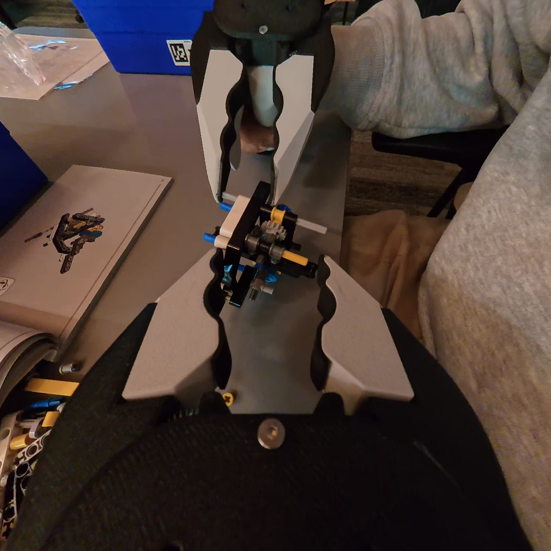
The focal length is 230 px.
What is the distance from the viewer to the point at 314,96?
148 mm

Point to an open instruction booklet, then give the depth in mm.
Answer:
[83,238], 218 mm

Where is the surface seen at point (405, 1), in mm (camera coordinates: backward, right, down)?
(-215, 121, -255)

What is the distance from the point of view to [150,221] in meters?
0.23

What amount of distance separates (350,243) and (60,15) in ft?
14.48

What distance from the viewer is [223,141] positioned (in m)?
0.15

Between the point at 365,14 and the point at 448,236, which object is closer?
the point at 448,236

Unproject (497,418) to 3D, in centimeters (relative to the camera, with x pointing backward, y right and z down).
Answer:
(-12.3, 11.8, 7.7)

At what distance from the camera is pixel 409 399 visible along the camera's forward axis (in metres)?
0.06

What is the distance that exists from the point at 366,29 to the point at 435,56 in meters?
0.07

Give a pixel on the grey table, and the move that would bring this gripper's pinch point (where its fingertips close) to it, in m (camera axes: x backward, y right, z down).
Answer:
(143, 125), offset (-0.163, -0.180, -0.191)

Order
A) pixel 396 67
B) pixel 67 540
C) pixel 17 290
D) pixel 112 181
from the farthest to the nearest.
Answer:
pixel 112 181
pixel 396 67
pixel 17 290
pixel 67 540

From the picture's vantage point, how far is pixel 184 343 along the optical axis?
0.07m

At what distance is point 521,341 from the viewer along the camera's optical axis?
0.12 meters

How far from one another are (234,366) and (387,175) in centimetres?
143.5

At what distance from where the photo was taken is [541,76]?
0.20 m

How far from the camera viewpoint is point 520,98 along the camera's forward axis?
0.721 feet

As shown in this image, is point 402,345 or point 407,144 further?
point 407,144

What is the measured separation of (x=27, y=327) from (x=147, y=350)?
15.9 cm
